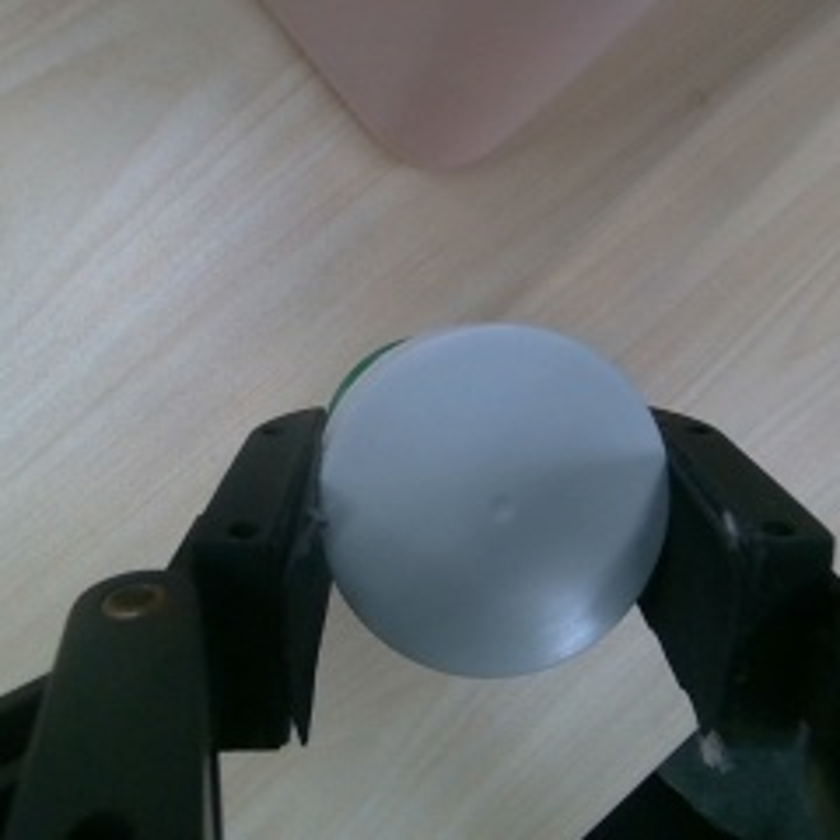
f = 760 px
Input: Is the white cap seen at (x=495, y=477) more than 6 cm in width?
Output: Nope
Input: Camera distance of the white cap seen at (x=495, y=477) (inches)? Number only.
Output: 3.3
